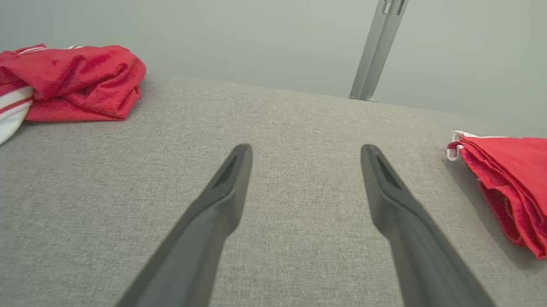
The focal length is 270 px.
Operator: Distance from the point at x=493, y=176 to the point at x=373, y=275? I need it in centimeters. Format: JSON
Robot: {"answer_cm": 16.0}
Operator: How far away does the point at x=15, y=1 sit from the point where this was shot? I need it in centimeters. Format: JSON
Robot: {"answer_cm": 55.6}
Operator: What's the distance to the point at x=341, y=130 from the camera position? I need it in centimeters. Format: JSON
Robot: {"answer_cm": 32.6}
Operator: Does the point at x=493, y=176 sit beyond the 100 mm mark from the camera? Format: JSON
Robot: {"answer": true}
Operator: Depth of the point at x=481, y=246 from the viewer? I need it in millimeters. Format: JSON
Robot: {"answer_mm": 221}
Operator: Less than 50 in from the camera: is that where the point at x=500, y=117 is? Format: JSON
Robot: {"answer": true}
